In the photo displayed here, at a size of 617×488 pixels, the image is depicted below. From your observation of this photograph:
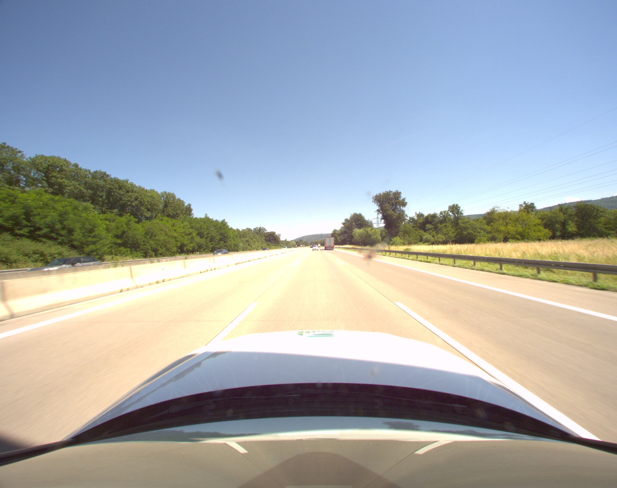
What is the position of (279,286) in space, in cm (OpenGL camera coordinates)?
(-121, -160, -852)

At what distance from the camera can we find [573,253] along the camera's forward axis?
13301 mm

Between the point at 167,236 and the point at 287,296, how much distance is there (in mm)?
47771

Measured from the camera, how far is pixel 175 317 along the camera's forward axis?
4.95 metres

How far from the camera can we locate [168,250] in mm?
48772

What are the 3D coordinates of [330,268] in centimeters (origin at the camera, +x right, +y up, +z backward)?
(114, -162, -1493)

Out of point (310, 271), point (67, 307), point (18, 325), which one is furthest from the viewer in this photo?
point (310, 271)

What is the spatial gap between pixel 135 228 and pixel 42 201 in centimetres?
1082

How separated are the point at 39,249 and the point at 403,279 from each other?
36576 millimetres

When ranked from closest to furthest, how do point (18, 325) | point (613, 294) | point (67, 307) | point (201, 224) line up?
point (18, 325) → point (67, 307) → point (613, 294) → point (201, 224)

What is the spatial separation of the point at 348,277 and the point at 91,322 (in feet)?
28.3

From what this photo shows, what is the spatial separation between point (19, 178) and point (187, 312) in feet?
316

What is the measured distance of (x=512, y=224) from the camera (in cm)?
4852

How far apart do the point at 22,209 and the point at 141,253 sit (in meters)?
14.1

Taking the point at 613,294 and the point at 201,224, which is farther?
the point at 201,224

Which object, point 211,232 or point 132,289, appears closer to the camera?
point 132,289

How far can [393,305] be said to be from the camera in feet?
18.2

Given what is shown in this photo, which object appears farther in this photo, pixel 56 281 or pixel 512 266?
pixel 512 266

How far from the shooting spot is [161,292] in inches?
306

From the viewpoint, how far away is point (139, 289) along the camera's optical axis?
330 inches

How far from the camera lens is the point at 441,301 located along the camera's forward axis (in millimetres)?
5944

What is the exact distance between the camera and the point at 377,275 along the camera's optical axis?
11.2m

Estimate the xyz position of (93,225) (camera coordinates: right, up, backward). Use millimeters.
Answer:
(-29721, 2243, -31285)
